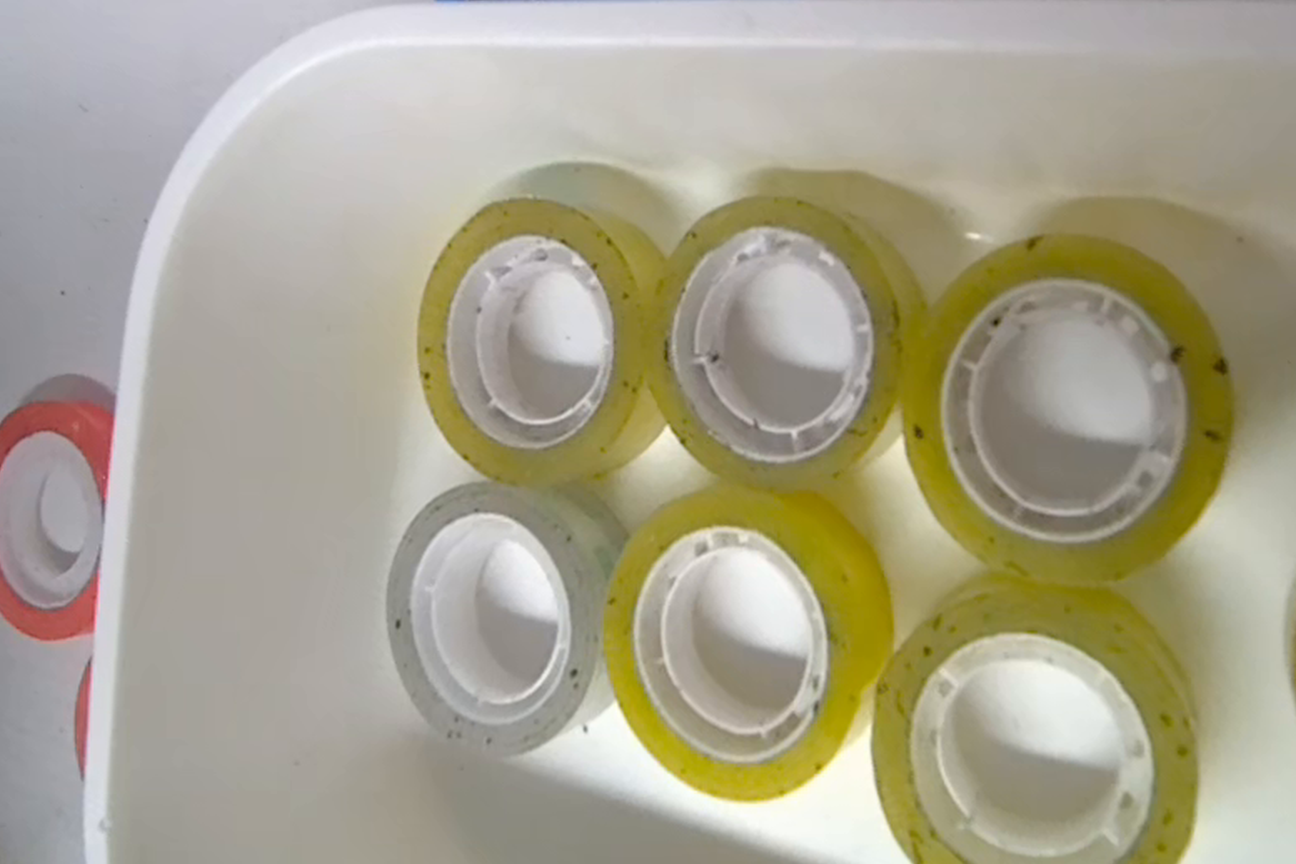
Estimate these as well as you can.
Q1. The tape roll located at (744,601) less wide than 80 mm? Reply YES or NO.
A1. YES.

